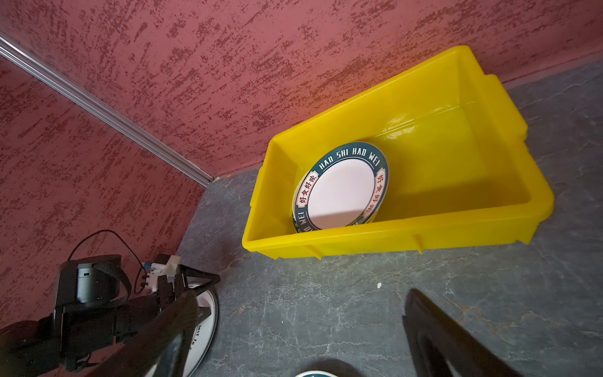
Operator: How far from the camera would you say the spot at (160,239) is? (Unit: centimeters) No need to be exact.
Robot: About 71 cm.
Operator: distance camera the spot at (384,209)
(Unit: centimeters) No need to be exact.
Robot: About 33 cm.
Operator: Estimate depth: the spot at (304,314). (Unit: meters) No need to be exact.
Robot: About 0.33 m.
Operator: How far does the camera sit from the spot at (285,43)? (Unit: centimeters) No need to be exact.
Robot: About 37 cm.
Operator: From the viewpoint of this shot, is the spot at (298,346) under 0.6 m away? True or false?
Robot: True.
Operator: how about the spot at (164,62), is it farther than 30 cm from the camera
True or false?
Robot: True.
